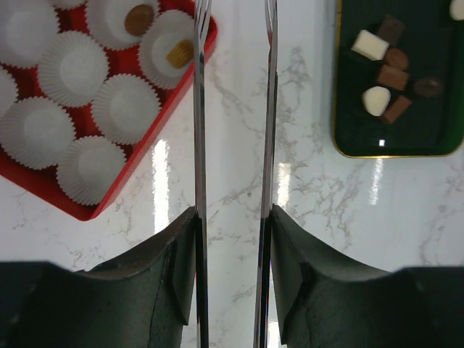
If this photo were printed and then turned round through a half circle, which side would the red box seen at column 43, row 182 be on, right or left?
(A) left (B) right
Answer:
B
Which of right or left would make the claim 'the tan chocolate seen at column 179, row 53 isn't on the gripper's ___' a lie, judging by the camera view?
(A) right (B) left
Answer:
B
